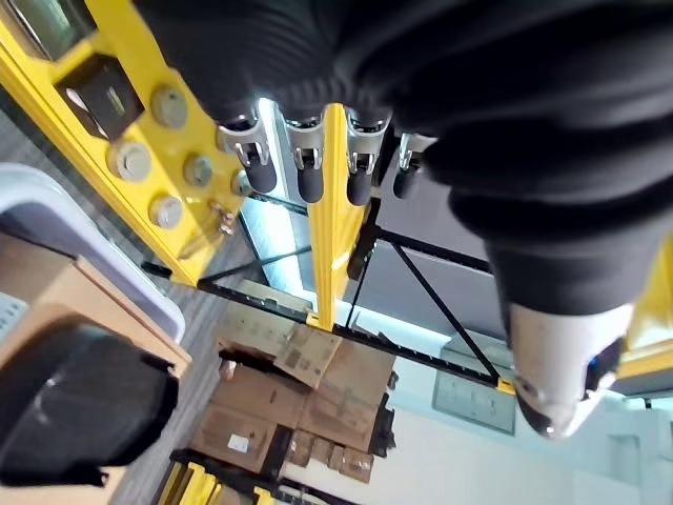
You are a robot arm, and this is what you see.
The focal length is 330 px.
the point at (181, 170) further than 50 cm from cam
Yes.
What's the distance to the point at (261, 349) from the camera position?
160.8 cm.
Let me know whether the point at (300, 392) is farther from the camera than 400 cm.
No.
